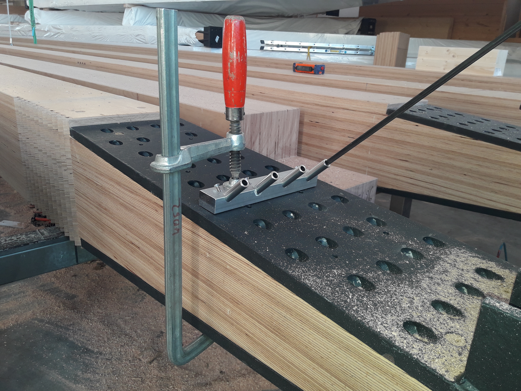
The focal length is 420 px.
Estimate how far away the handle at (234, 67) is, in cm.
57.3
